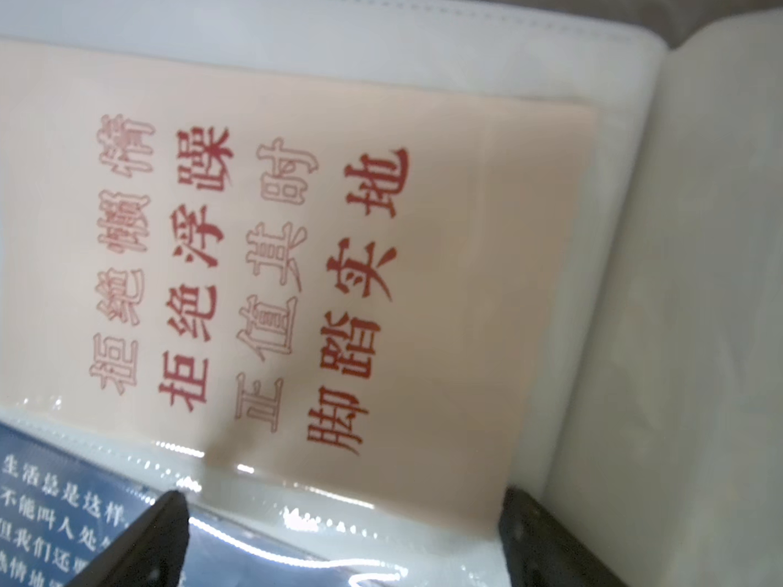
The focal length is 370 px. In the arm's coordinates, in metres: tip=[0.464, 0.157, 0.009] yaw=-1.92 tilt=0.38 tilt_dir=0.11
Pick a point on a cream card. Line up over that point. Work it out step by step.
Cream card: pixel (283, 259)
Spot straight below the gripper: (343, 512)
Offset right in the picture: about -0.013 m
Offset up in the picture: about 0.060 m
Picture right, in the arm's axes = (cos(yaw), sin(yaw)) = (cos(-1.92), sin(-1.92)) = (-0.342, -0.940)
Picture up, in the arm's axes = (-sin(yaw), cos(yaw)) = (0.940, -0.342)
Move = offset right * picture right + offset up * picture up = -0.013 * (-0.342, -0.940) + 0.060 * (0.940, -0.342) = (0.061, -0.008) m
New position = tip + move = (0.464, 0.157) + (0.061, -0.008) = (0.525, 0.149) m
Length of the move = sqrt(0.061^2 + (-0.008)^2) = 0.062 m
Lined up before moving (within 0.02 m)? 0.062 >= 0.02, so no
